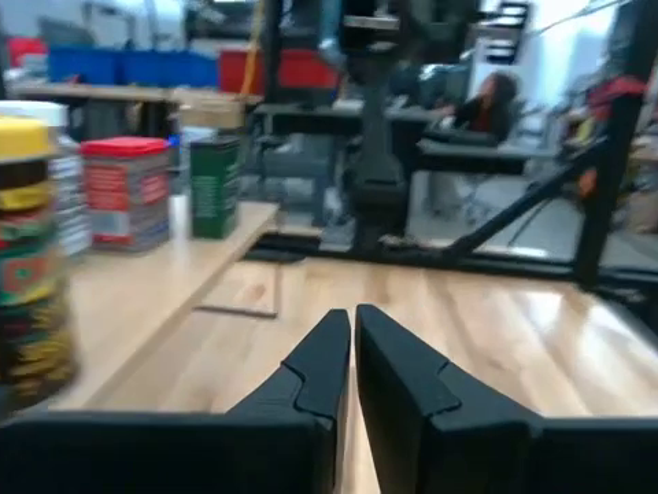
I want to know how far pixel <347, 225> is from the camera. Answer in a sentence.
It's 90.1 cm away.
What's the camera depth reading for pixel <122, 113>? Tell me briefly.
250.9 cm or so.
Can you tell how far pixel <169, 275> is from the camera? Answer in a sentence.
It's about 30.5 cm away.
